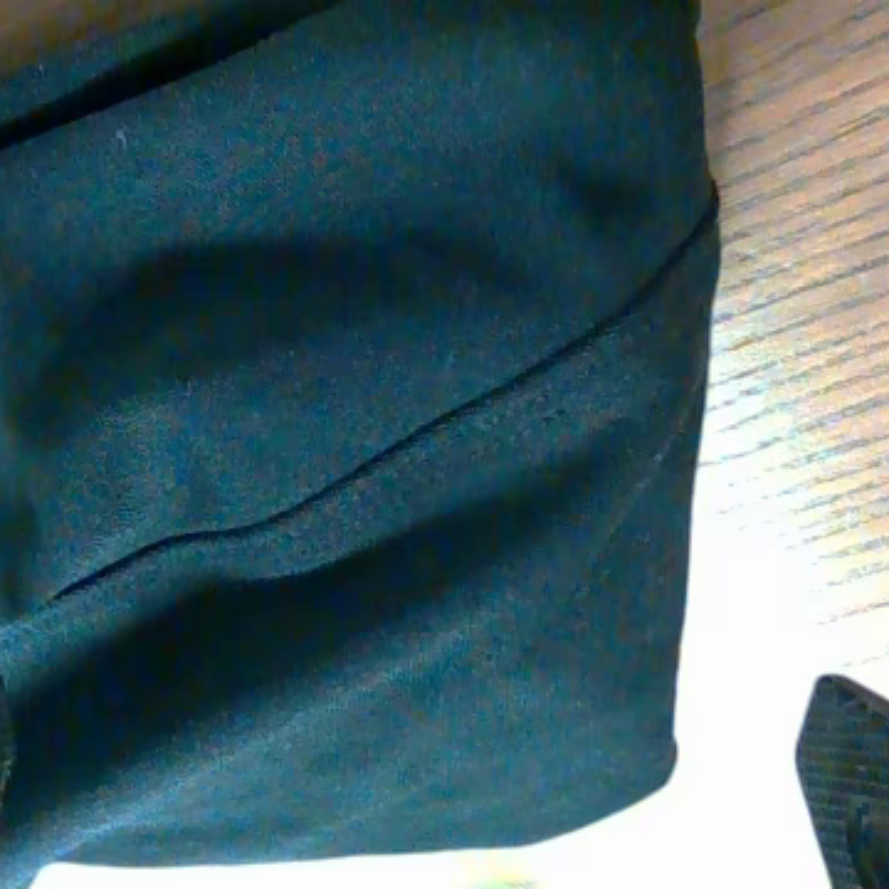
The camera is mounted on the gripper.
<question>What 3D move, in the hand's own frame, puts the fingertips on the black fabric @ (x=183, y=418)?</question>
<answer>26 millimeters left; 34 millimeters up; 16 millimeters forward.</answer>
